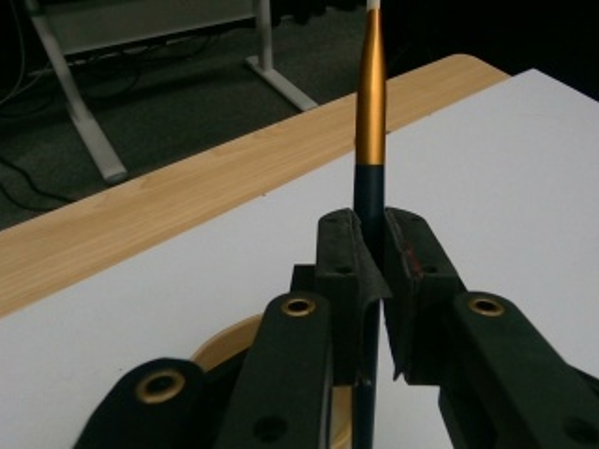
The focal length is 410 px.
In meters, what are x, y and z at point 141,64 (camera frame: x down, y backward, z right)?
(-0.695, -1.797, -0.683)

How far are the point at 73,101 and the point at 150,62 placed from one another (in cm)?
47.0

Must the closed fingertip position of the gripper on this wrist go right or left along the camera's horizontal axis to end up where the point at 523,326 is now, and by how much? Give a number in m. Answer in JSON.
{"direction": "right", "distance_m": 0.019}

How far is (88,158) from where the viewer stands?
4.650 ft

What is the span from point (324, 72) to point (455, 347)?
6.071 feet

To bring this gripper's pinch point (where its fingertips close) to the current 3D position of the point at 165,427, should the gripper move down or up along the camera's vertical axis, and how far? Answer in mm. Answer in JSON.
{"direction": "down", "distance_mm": 20}

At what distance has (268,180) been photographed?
37.9 centimetres

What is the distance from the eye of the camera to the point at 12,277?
30.7 cm

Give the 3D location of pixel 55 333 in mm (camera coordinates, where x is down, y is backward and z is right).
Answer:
(67, -258, -150)

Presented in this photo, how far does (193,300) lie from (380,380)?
131 millimetres

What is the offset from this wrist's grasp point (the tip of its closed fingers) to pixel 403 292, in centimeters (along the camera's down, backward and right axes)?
(0.7, 3.1, 0.3)

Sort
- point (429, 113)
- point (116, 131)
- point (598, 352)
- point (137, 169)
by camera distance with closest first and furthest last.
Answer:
point (598, 352), point (429, 113), point (137, 169), point (116, 131)

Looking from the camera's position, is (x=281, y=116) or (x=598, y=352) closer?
(x=598, y=352)

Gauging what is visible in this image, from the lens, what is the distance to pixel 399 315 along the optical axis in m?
0.082

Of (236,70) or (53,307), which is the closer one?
(53,307)

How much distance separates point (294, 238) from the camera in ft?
1.013

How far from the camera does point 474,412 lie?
0.212ft

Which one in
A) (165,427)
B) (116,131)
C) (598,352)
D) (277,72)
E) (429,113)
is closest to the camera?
(165,427)

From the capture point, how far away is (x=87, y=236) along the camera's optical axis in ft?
1.091

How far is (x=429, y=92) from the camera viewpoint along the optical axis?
48.2cm

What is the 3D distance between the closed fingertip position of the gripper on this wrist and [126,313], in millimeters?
209

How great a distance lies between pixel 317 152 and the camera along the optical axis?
0.404 meters

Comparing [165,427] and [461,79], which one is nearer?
[165,427]

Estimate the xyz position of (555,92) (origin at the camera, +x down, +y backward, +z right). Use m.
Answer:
(-0.153, -0.447, 0.295)

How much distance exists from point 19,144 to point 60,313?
1.473 metres

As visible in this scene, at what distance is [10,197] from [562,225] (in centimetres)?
146.9

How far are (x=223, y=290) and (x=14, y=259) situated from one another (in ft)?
0.558
